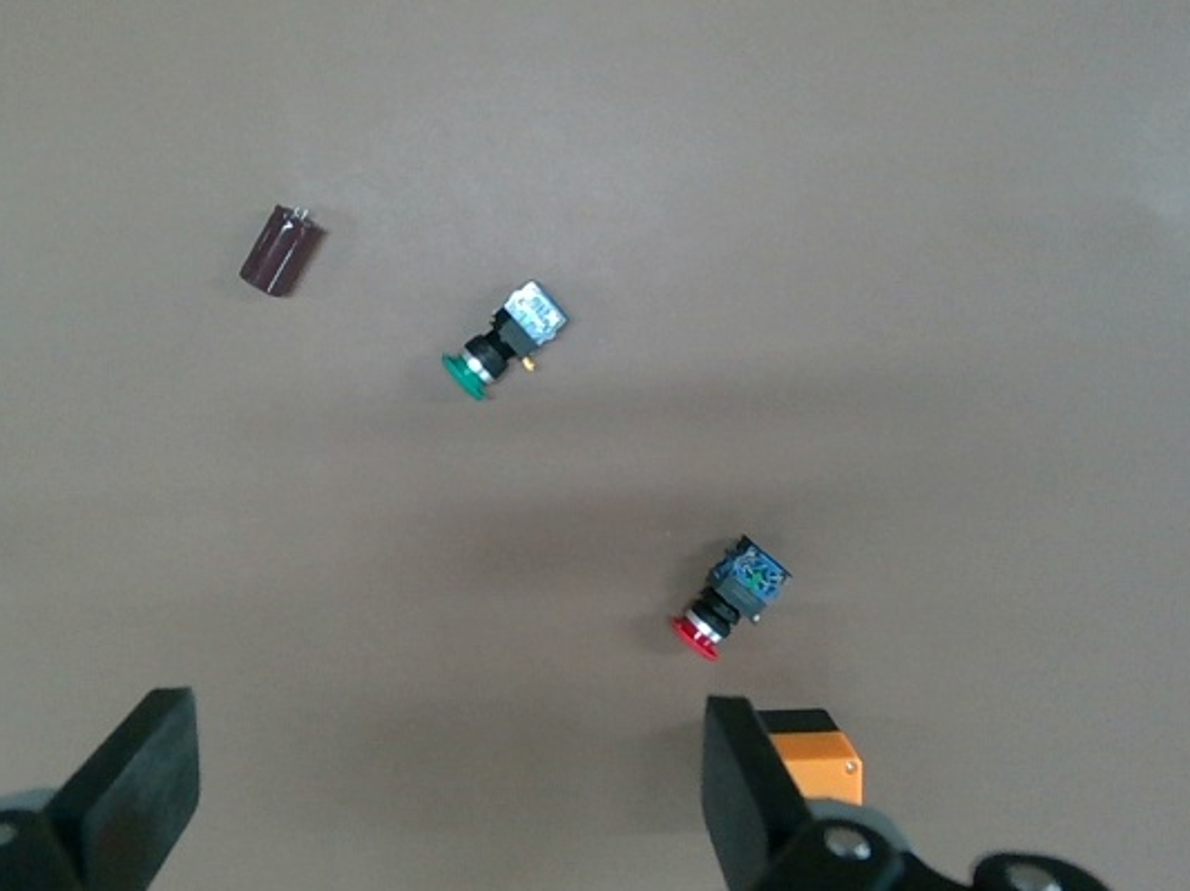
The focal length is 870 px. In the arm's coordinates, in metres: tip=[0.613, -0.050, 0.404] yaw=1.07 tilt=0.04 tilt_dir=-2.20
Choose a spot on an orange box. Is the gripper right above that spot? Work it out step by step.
Orange box: pixel (820, 760)
Where the gripper would land: (519, 422)
Gap right in the image ≈ 0.185 m
Gap up in the image ≈ -0.203 m
Image right, in the arm's axes = (cos(yaw), sin(yaw)) = (cos(1.07), sin(1.07)) = (0.480, 0.877)
Image up, in the arm's axes = (-sin(yaw), cos(yaw)) = (-0.877, 0.480)
Move = gap right * image right + gap up * image up = 0.185 * (0.480, 0.877) + (-0.203) * (-0.877, 0.480) = (0.267, 0.065) m
New position = tip + move = (0.613, -0.050) + (0.267, 0.065) = (0.880, 0.015) m
Distance to move = sqrt(0.267^2 + 0.065^2) = 0.275 m
Lined up (within 0.02 m)? 0.275 >= 0.02, so no
